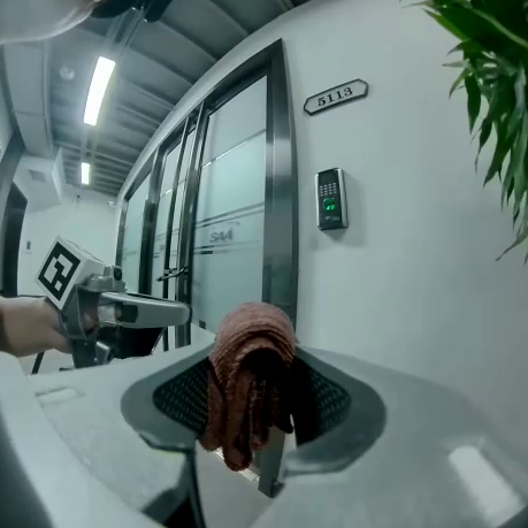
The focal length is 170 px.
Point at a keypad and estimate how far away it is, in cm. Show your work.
Position in the image: (330, 198)
Edges: (316, 200), (345, 198)
Apparent span = sqrt((345 - 316)**2 + (200 - 198)**2) = 29 px
Physical span ~ 8.4 cm
Depth = focal length * physical span / apparent span = 170 * 8.4 / 29 = 49.2 cm
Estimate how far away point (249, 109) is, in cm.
91.4
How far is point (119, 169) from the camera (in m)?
3.15
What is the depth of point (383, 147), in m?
0.41
